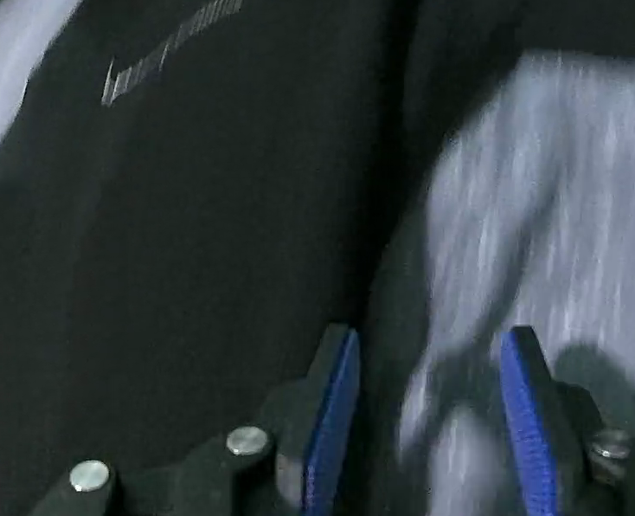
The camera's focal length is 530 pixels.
* **the spot at pixel (227, 486) depth (from camera):** 77 mm
* **real distance the spot at pixel (325, 128) to the spot at pixel (368, 148):** 25 mm
* **line length the spot at pixel (478, 331) to the spot at pixel (321, 381):** 69 mm
* **viewer distance to the spot at pixel (478, 331):** 154 mm
